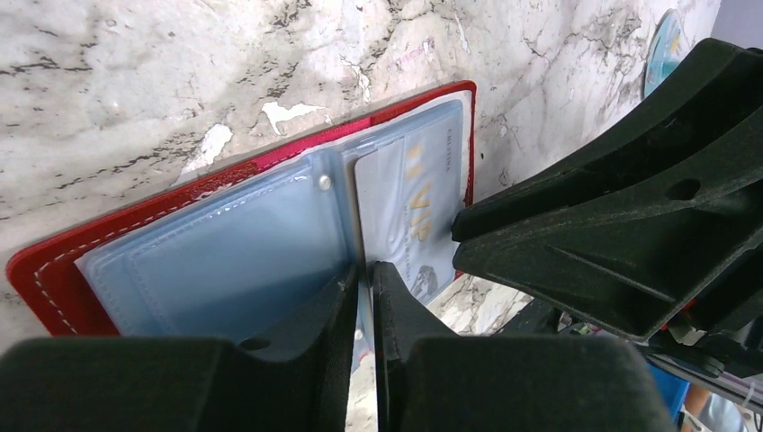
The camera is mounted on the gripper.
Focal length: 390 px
Q: Tell me which way, left or right, the TCP should go for the red card holder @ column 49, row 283.
A: left
